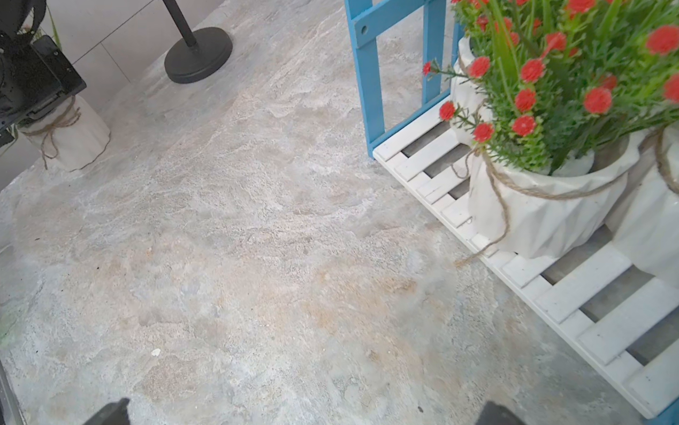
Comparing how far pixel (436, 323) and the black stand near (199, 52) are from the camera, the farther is the black stand near (199, 52).
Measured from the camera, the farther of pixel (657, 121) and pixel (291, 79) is pixel (291, 79).
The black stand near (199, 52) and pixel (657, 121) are 59 cm apart.
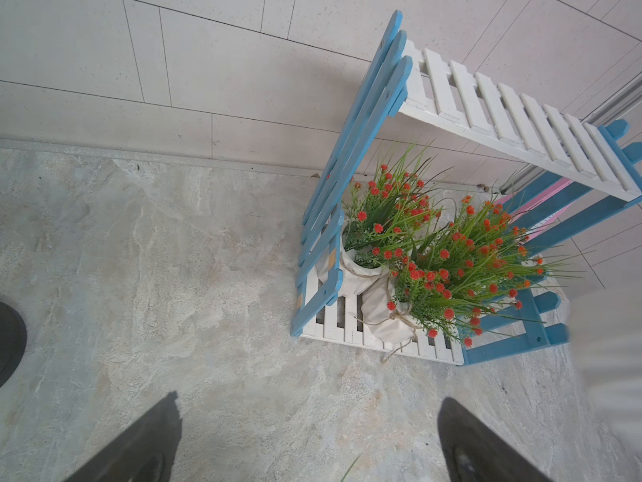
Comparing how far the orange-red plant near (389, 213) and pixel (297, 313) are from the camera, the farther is pixel (297, 313).
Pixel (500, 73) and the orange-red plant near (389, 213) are 38 cm apart.
